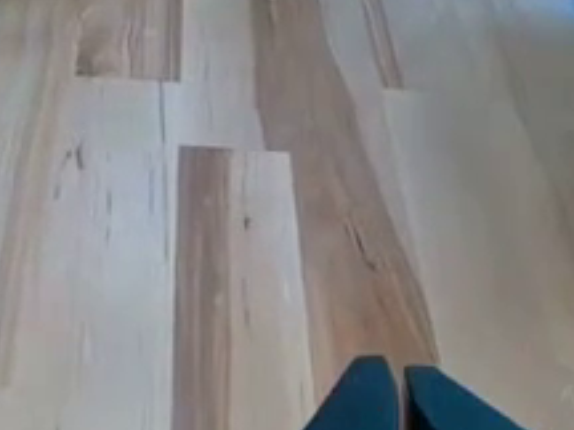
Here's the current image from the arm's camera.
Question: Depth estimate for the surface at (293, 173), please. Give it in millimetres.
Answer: 342

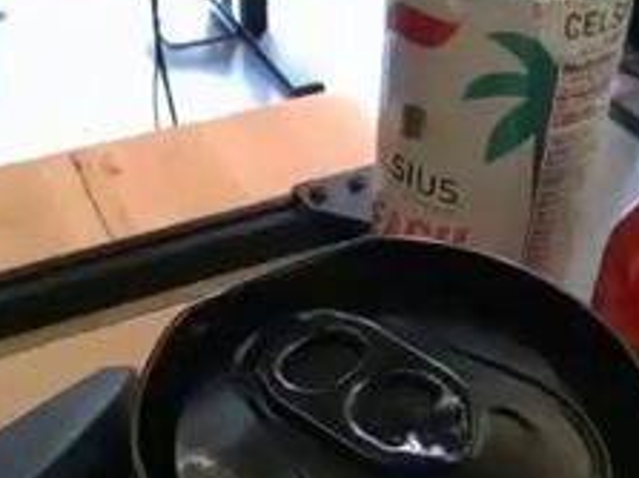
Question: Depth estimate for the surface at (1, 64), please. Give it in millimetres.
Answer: 2359

